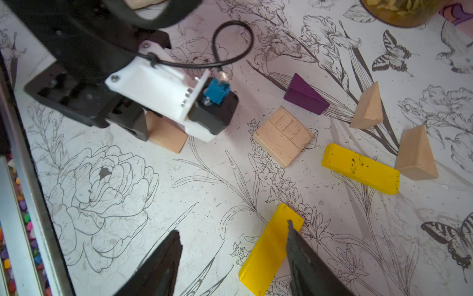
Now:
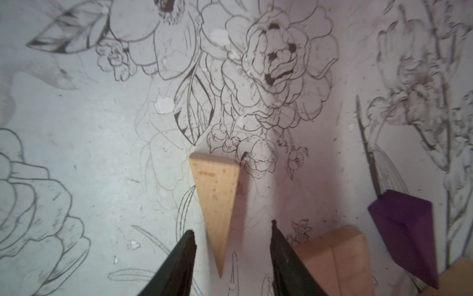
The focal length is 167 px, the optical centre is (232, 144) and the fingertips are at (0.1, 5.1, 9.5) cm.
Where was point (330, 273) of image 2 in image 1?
[275, 130]
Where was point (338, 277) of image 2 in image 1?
[280, 130]
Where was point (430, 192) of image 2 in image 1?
[315, 74]
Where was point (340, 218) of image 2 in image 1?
[272, 110]
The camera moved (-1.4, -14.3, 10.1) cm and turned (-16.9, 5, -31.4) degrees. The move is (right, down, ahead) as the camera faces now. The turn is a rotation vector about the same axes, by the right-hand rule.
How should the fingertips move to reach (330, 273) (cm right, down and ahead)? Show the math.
Same point in image 1: (275, 130)
Lens distortion: small
Corrected for the turn = (275, 130) rotated by (16.9, -5, 31.4) degrees = (277, 103)
Parallax in y = 103 − 273 = -170 px
Pixels from centre = 103 − 144 = -41 px
Depth = (focal length × move down − pixels from centre × move ahead) ÷ parallax = (167 × (-14.3) − (-41) × 10.1) ÷ (-170) = (-2388.1 − (-414.1)) ÷ (-170) = -1974 ÷ (-170) = 11.6 cm
Right of the camera ≈ 6.8 cm
Down from the camera ≈ 8.4 cm
Offset = (right, down, depth) − fingertips = (6.8, 8.4, 11.6) − (0.1, 5.1, 9.5) = (6.7, 3.3, 2.1) cm
Is that point where the fingertips would close? no
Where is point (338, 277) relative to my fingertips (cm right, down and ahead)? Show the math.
Same point in image 1: (280, 130)
Lens distortion: small
Corrected for the turn = (280, 130) rotated by (16.9, -5, 31.4) degrees = (281, 106)
Parallax in y = 106 − 277 = -171 px
Pixels from centre = 106 − 144 = -38 px
Depth = (focal length × move down − pixels from centre × move ahead) ÷ parallax = (167 × (-14.3) − (-38) × 10.1) ÷ (-171) = (-2388.1 − (-383.8)) ÷ (-171) = -2004.3 ÷ (-171) = 11.7 cm
Right of the camera ≈ 7.4 cm
Down from the camera ≈ 8.7 cm
Offset = (right, down, depth) − fingertips = (7.4, 8.7, 11.7) − (0.1, 5.1, 9.5) = (7.3, 3.6, 2.2) cm
Is that point where the fingertips would close? no
